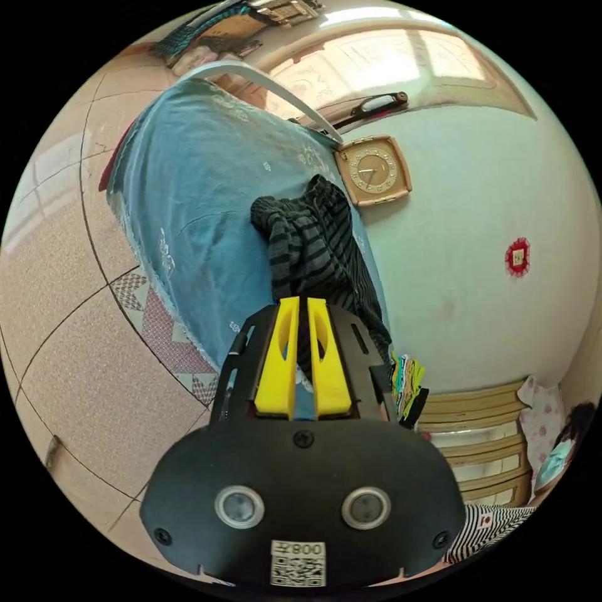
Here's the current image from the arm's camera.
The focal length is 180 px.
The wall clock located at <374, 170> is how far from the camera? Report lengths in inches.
33 in.
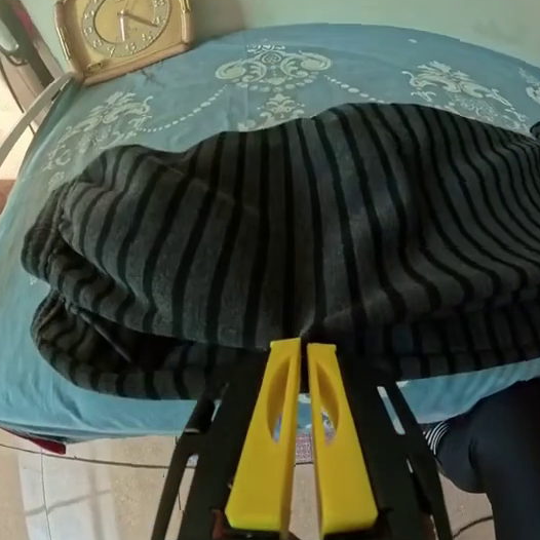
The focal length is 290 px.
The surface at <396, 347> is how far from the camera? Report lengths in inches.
9 in.
